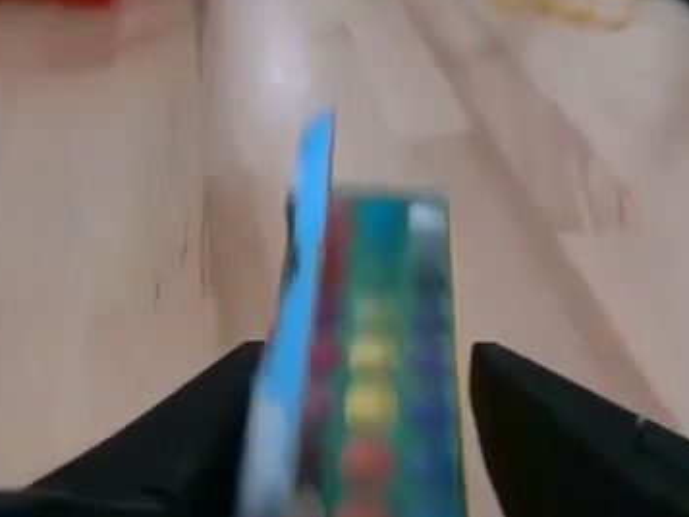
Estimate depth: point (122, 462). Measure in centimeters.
It's about 6 cm away.
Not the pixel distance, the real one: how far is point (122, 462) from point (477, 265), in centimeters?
It comes to 20 cm.
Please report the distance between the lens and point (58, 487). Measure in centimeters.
Its depth is about 6 cm.
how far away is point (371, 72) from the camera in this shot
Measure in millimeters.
Somewhere near 350 mm.
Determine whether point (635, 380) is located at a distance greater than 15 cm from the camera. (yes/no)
yes
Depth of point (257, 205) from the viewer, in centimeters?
26 cm.
